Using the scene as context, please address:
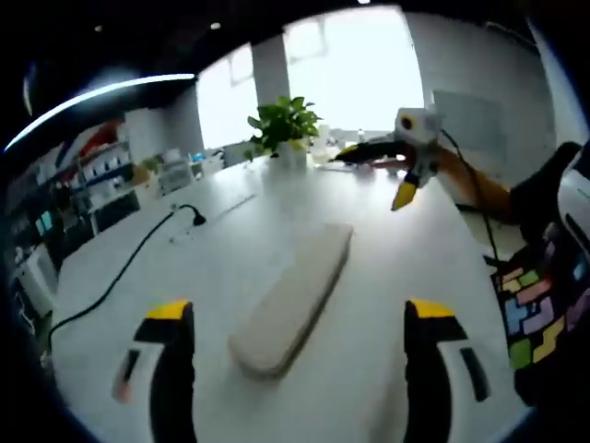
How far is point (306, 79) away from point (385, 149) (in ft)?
8.507

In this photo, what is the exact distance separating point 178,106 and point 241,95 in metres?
2.179

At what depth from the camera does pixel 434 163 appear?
256 mm

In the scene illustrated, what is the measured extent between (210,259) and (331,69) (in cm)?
266.2

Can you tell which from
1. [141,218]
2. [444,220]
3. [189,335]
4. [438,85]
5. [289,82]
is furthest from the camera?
[289,82]

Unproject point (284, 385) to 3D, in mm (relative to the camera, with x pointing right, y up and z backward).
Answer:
(-14, -140, -117)

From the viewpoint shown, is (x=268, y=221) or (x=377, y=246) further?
(x=268, y=221)

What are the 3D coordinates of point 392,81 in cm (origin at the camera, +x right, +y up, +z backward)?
(109.0, 164.0, -168.0)

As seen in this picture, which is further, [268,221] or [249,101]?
[249,101]

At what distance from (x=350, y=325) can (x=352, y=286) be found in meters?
0.057

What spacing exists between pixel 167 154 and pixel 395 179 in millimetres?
3227

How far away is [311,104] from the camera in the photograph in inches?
32.55

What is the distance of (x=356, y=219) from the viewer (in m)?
0.374

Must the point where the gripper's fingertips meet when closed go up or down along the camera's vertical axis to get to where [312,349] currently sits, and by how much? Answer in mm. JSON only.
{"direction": "down", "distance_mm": 71}

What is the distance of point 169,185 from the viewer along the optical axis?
7.062ft

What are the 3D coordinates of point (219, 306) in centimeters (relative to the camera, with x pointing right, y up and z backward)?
(-10.0, -10.7, -20.5)

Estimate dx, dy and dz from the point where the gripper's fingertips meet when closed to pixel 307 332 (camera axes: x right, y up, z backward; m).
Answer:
(0.009, -0.062, -0.044)

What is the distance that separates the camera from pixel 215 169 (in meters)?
2.847

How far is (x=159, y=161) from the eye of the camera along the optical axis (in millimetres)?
2342

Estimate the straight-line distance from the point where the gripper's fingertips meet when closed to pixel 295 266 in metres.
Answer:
0.101

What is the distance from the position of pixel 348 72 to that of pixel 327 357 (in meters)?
2.690

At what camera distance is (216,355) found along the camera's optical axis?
0.468 feet

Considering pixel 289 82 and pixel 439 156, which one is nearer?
pixel 439 156

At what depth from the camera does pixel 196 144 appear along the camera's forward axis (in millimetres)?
3618

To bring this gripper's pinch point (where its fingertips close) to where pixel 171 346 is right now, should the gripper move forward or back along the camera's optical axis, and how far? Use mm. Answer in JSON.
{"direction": "back", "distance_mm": 69}

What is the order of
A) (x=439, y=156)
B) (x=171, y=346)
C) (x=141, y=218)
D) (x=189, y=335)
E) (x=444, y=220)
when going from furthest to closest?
(x=141, y=218), (x=444, y=220), (x=439, y=156), (x=189, y=335), (x=171, y=346)

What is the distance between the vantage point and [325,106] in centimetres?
225.5
